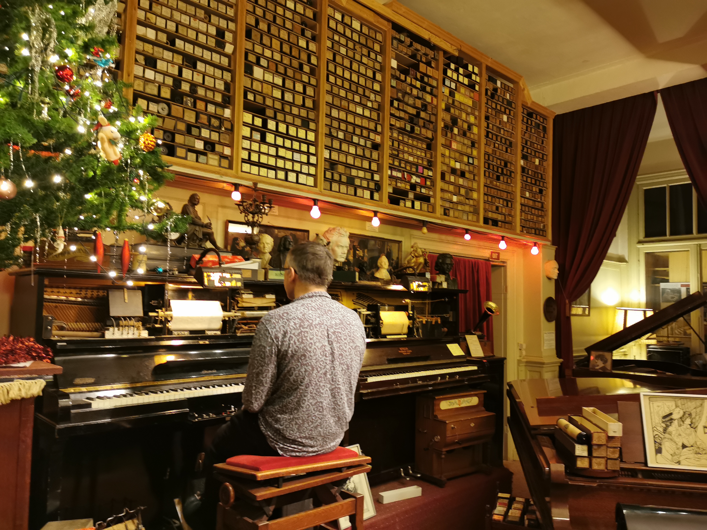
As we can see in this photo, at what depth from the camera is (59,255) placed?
2566 mm

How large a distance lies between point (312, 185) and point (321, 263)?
7.03ft

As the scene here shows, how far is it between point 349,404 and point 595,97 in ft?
19.7

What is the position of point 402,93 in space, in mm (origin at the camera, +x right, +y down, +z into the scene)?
(478, -1689, 5145)

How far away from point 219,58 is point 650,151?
316 inches

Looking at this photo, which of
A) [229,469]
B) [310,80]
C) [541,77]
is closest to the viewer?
[229,469]

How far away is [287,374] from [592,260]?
5.96m

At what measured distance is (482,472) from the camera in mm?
4680

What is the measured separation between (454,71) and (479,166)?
1079 mm

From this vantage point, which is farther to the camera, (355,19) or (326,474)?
(355,19)

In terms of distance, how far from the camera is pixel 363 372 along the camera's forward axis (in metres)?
4.09

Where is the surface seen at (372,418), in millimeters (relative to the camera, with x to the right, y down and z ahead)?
(164, 1308, 4445)

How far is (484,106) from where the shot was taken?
19.7 feet

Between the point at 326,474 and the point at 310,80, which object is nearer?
the point at 326,474

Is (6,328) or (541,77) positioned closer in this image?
(6,328)

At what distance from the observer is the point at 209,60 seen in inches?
147

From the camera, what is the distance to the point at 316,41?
4457 millimetres

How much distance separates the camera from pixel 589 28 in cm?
557

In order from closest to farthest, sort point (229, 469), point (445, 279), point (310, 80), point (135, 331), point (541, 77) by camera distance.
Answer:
point (229, 469), point (135, 331), point (310, 80), point (445, 279), point (541, 77)

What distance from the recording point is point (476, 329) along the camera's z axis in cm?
566

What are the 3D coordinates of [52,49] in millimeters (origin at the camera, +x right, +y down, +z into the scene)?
(-1144, -818, 1984)

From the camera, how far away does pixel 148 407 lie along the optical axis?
2693mm

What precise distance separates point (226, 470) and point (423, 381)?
2.38 m
